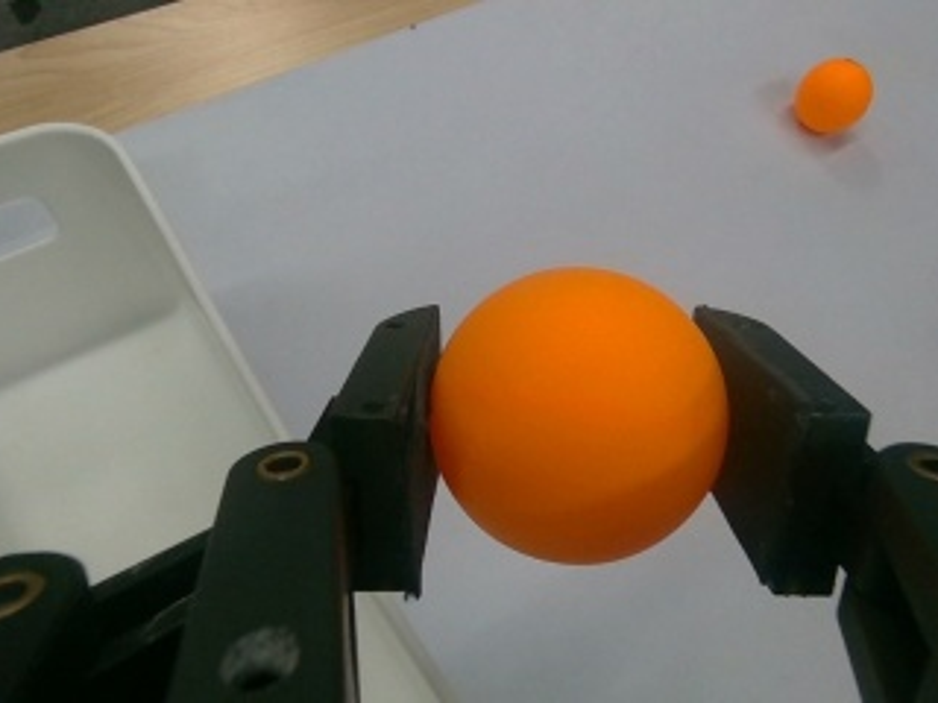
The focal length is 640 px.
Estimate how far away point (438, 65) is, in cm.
35.8
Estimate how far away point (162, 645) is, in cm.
6.4
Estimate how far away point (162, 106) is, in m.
0.345
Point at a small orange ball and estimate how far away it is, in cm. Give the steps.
Pixel: (836, 86)
Edge pixels: (833, 60), (833, 133)
Size in pixels = 133 - 60 = 73 px
Real size ≈ 3.9 cm
Distance from the camera = focal length · real size / size in pixels = 640 · 3.9 / 73 = 34.2 cm
